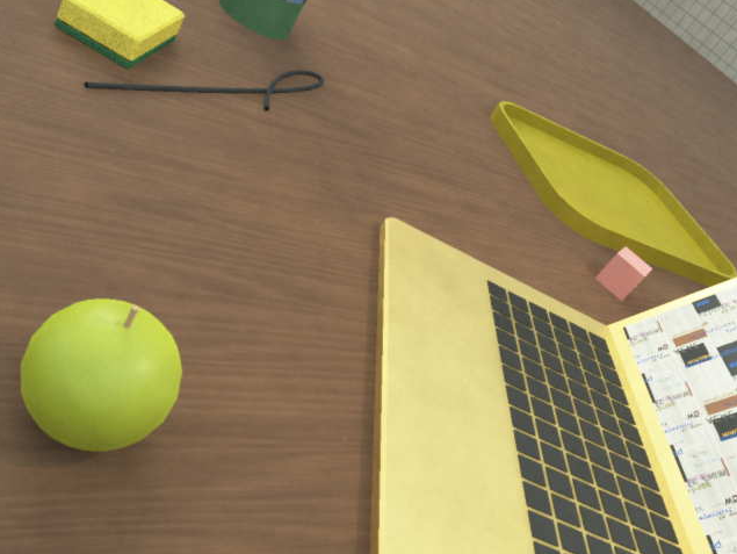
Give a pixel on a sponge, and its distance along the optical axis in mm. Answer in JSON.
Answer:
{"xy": [121, 26], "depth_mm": 536}

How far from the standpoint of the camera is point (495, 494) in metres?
0.390

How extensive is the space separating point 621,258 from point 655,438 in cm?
22.5

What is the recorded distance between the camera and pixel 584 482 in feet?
1.437

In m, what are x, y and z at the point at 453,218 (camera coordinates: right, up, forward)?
(0.072, 0.050, 0.648)

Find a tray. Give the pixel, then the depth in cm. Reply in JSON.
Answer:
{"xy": [609, 196], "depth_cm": 92.8}

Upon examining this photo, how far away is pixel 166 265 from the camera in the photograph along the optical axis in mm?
410

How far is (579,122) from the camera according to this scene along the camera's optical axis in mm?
1150

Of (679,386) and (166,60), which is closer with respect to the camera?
(679,386)

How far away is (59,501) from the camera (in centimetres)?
28.0

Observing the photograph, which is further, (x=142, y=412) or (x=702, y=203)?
(x=702, y=203)

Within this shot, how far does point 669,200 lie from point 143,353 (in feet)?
2.964

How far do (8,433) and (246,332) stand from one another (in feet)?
0.453

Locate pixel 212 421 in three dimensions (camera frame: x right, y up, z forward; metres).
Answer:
(-0.071, -0.066, 0.346)

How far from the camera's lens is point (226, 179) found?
50.7cm

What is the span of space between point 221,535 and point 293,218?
254 mm

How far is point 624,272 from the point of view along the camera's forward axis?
0.698 meters

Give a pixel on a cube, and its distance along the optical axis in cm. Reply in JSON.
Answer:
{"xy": [623, 273], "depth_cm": 69.8}

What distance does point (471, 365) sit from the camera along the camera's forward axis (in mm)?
469
